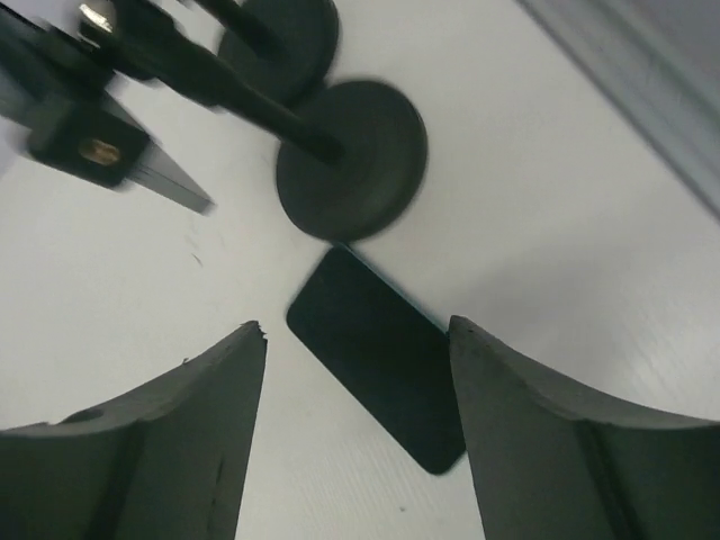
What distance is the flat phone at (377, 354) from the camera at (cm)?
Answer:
about 27.1 centimeters
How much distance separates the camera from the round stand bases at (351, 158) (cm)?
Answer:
about 28.1 centimeters
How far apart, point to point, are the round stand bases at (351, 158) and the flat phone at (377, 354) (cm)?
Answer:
about 12.6 centimeters
